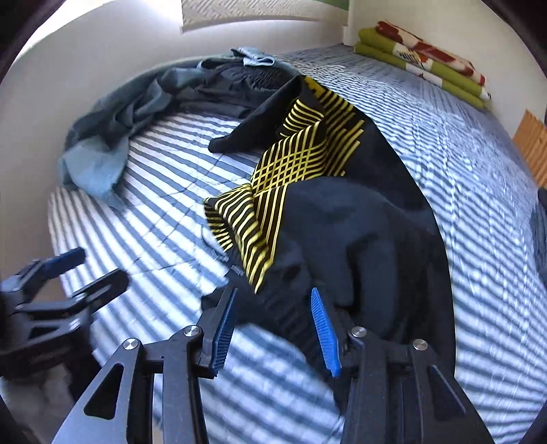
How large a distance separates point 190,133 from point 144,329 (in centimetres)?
33.8

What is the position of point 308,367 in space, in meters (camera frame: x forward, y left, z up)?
(0.152, -0.030, -0.114)

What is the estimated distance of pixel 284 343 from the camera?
0.17 metres

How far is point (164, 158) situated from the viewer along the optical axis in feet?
1.01

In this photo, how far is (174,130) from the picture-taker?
0.36 metres

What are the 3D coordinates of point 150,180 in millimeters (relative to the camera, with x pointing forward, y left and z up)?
(283, 194, 85)

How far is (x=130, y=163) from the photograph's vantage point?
318 mm

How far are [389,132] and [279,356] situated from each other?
0.39m

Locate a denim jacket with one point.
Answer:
(95, 160)

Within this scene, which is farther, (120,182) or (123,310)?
(120,182)

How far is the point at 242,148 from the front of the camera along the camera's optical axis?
0.958 feet

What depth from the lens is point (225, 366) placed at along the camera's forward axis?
0.511 ft

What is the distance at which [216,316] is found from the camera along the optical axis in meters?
0.09

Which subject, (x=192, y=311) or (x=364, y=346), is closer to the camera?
(x=364, y=346)

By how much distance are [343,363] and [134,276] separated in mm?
231

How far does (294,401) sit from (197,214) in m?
0.22

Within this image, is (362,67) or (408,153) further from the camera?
(362,67)

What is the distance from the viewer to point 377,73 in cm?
62.1
